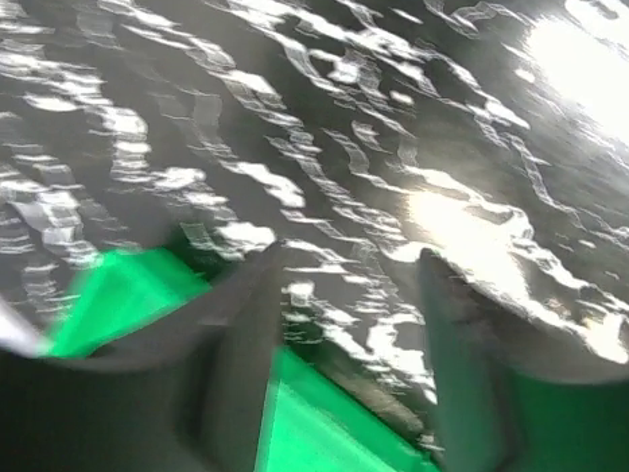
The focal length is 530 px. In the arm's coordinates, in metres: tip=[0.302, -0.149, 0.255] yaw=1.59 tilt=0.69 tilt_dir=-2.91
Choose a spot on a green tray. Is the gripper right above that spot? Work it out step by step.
Green tray: at (330, 455)
Spot straight below the gripper: (412, 150)
Offset right in the picture ≈ -0.064 m
Offset up in the picture ≈ -0.277 m
Picture right, in the arm's axes = (cos(yaw), sin(yaw)) = (cos(1.59), sin(1.59)) = (-0.019, 1.000)
Picture up, in the arm's axes = (-sin(yaw), cos(yaw)) = (-1.000, -0.019)
Move = offset right × picture right + offset up × picture up = -0.064 × (-0.019, 1.000) + (-0.277) × (-1.000, -0.019) = (0.278, -0.059) m
New position = tip + move = (0.302, -0.149) + (0.278, -0.059) = (0.580, -0.208) m
Length of the move = √(0.278² + (-0.059)²) = 0.284 m
Lined up (within 0.02 m)? 0.284 ≥ 0.02, so no
